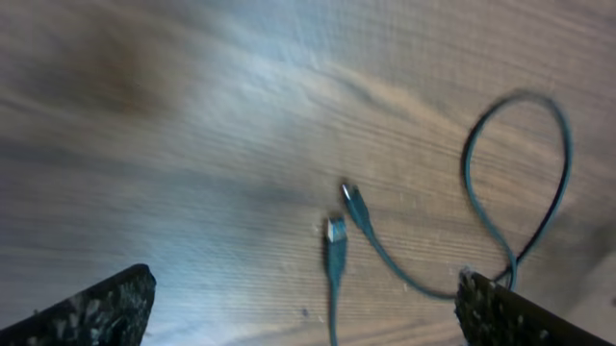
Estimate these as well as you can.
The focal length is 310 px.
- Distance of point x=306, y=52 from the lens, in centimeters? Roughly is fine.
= 15
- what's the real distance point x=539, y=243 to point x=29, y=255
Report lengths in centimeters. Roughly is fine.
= 36
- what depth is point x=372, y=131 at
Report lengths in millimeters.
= 181
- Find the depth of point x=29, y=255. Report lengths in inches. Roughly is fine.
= 5
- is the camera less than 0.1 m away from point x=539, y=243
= nope
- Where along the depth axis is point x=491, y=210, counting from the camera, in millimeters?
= 239
